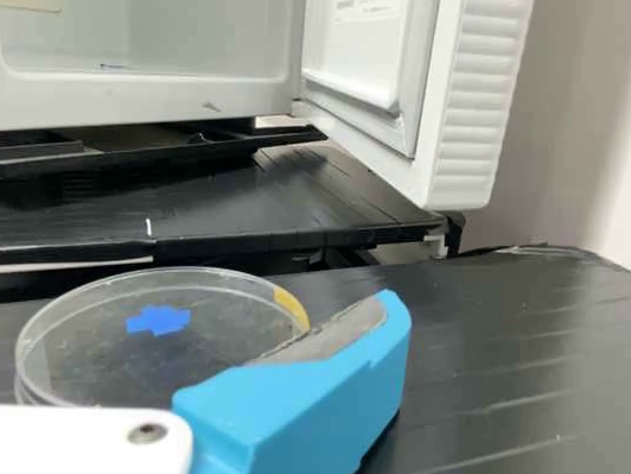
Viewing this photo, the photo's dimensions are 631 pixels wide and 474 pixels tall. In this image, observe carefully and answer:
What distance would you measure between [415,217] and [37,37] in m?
0.503

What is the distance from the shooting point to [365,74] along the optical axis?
336 mm

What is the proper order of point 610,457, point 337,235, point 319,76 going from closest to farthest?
1. point 610,457
2. point 337,235
3. point 319,76

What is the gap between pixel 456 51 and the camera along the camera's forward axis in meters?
0.225

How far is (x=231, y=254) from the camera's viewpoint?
30.6 cm

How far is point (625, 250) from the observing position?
292 mm

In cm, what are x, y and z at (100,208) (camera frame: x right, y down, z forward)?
(-13.8, -1.8, 33.3)

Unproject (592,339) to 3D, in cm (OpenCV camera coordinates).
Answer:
(11.0, 4.1, 20.8)

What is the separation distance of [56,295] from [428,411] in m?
0.213

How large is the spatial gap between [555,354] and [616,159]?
0.155 m

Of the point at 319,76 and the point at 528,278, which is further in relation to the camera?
the point at 319,76

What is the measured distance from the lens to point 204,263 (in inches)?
11.87

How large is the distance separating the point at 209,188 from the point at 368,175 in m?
0.142

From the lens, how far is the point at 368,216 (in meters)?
0.348

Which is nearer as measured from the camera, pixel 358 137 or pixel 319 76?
pixel 358 137

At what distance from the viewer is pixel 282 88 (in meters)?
0.525

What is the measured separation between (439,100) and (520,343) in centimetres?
11.1

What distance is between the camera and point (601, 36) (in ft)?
0.992

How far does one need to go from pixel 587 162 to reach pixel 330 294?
7.50 inches

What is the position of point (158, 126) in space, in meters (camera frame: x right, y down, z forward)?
(-0.138, -0.097, 0.459)

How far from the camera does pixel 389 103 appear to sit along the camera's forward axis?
0.881 ft

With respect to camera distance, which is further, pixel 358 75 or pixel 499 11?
pixel 358 75

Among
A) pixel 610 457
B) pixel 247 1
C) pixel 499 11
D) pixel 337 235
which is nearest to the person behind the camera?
pixel 610 457
